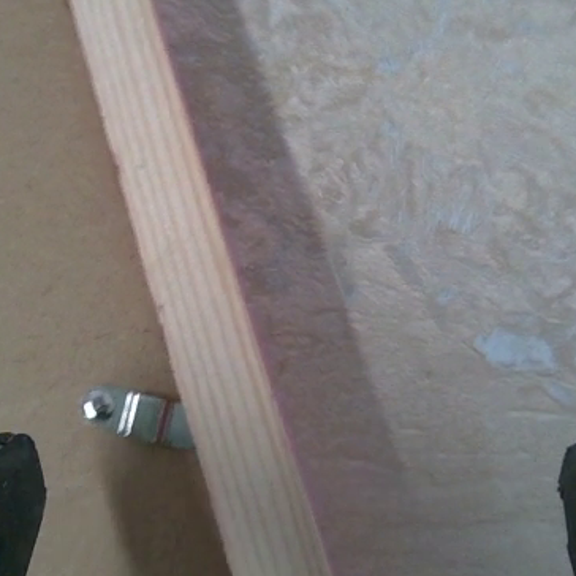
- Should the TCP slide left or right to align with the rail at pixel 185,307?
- left
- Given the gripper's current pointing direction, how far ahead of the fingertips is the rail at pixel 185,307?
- approx. 2.5 centimeters
